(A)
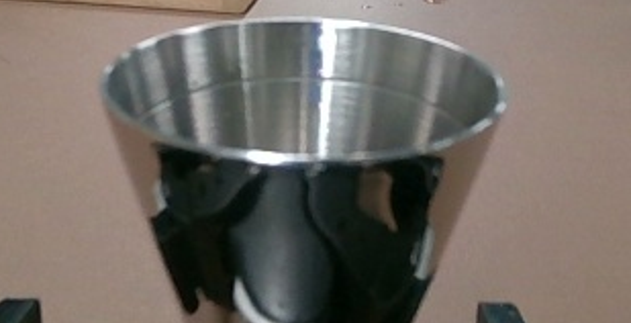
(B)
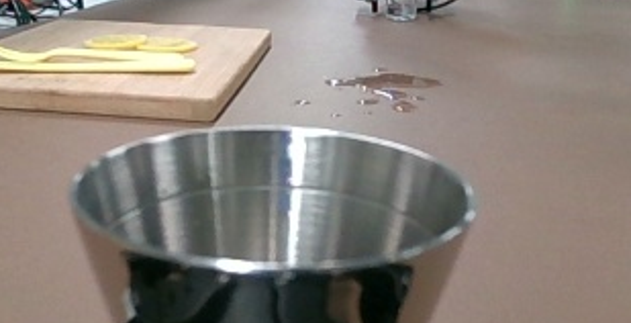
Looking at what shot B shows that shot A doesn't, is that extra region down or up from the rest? up
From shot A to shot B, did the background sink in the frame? yes
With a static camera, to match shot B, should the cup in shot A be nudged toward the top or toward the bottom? toward the bottom
